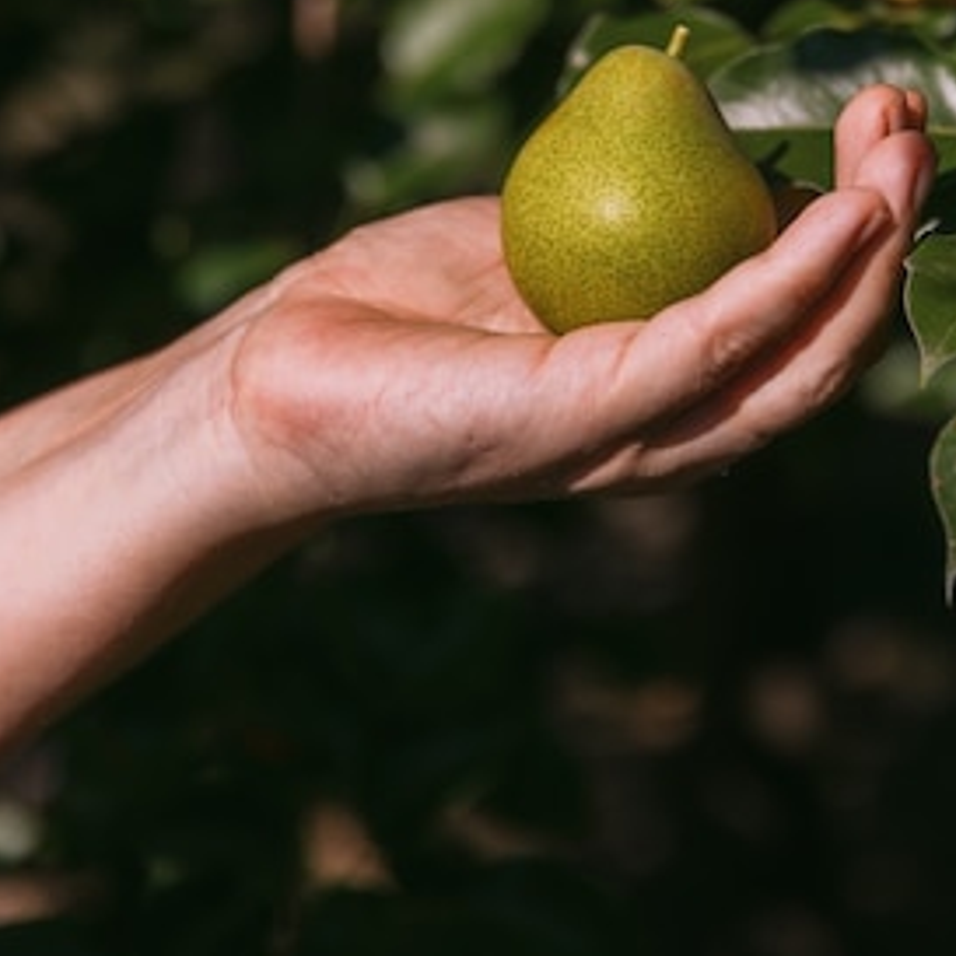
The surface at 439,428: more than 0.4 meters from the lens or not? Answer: Yes.
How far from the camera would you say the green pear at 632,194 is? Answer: 0.873 meters, roughly.
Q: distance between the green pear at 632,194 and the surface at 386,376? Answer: approx 0.079 meters
